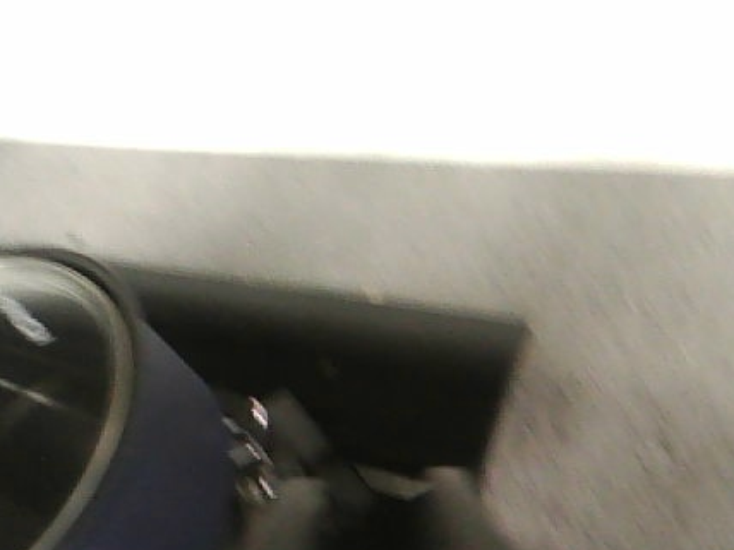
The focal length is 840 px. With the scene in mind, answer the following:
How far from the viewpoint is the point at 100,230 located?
0.60 meters

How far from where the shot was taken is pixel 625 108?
42.4 centimetres

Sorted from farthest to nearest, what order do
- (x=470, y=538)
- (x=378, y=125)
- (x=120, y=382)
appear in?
(x=378, y=125)
(x=120, y=382)
(x=470, y=538)

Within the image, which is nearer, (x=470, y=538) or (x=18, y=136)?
(x=470, y=538)

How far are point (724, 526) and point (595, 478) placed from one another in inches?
2.12

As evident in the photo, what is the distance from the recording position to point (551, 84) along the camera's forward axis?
1.404ft

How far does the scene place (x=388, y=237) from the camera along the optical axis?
0.50m

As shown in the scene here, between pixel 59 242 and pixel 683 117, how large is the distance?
0.43 metres

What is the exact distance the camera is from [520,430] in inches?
15.35

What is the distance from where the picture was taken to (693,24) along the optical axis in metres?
0.37

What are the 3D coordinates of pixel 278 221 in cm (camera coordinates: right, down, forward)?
(-5.7, -3.4, 54.4)

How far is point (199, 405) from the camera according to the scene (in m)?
0.34

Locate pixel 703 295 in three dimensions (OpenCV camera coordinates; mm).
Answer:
(161, 10, 400)

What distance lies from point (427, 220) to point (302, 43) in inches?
4.78

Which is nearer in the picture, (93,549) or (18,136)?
(93,549)

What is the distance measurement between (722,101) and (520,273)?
4.99 inches

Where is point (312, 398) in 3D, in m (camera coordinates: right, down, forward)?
(-0.029, 0.065, 0.442)

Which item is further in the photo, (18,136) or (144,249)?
(18,136)

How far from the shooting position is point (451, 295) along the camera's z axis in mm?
456

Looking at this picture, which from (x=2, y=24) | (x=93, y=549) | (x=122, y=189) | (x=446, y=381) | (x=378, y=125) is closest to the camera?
(x=93, y=549)

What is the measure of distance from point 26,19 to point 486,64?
294mm

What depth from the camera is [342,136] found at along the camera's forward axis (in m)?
0.52

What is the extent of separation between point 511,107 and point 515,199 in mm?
56
